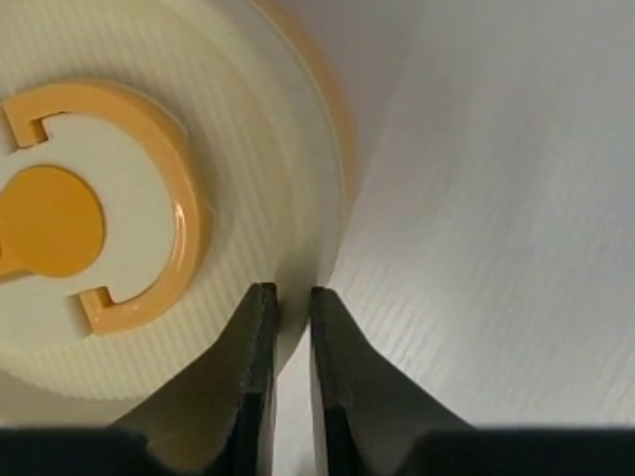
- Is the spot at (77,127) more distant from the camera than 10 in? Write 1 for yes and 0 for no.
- 0
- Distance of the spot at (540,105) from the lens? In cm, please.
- ~19.6 cm.
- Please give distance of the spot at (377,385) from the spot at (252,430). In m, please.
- ~0.017 m.
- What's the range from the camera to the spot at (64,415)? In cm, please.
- ~16.8 cm.
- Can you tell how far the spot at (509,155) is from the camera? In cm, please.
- ~20.1 cm.
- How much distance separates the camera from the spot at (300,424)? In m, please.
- ~0.234 m.
